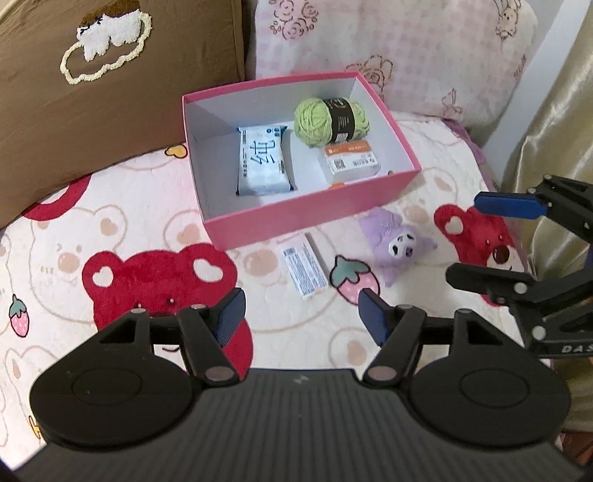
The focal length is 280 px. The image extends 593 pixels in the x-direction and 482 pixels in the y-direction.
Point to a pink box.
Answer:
[297,219]

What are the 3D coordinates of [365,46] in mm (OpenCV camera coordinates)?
(101, -296, 363)

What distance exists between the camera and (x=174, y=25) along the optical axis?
0.823 feet

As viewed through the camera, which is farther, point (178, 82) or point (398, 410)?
point (178, 82)

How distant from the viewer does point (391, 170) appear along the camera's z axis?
1.346 feet

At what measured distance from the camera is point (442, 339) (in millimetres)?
88

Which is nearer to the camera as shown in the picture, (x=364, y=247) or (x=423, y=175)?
(x=364, y=247)

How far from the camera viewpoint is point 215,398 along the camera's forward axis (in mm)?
52

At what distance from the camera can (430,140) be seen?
50.1 cm

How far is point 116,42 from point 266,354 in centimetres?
45.9

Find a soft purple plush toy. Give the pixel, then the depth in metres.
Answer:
(398, 247), 0.374 metres

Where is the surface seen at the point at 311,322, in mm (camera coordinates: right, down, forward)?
(11, 119, 356)

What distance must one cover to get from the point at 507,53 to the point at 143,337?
709mm

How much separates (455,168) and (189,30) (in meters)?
0.517

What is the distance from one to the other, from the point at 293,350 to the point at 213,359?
295mm

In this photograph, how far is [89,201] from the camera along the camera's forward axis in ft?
1.179

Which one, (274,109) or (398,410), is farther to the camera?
(274,109)

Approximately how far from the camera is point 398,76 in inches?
16.69

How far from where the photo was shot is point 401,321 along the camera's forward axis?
8.9 centimetres
